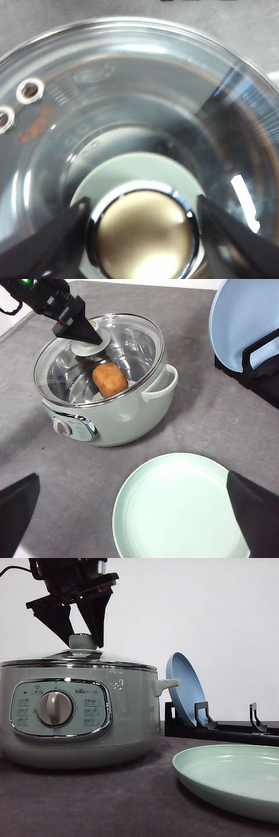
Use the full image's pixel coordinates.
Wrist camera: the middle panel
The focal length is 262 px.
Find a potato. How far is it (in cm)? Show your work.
Position in the image: (110, 379)
Endpoints: (95, 386), (121, 370)
Span in the image = √((121 - 95)² + (386 - 370)²) = 31 px
Physical span ≈ 5.9 cm
Distance from the camera = focal length × physical span / span in the image = 262 × 5.9 / 31 = 49.9 cm
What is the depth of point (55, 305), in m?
0.390
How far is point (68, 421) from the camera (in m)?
0.429
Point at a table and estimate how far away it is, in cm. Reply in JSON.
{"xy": [11, 429], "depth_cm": 60.2}
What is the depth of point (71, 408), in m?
0.408
